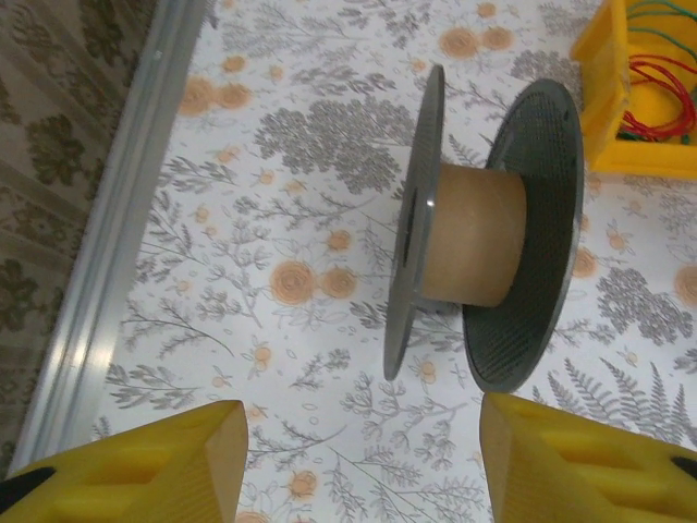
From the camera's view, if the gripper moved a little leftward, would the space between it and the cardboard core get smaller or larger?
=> larger
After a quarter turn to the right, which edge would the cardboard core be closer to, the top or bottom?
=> bottom
